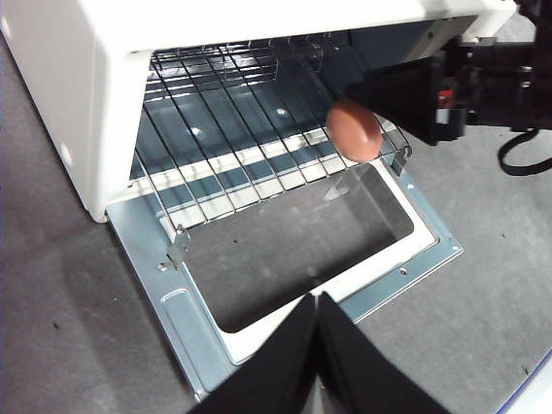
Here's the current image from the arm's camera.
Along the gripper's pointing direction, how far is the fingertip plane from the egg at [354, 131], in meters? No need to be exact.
0.27 m.
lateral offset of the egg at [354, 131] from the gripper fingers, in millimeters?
30 mm right.
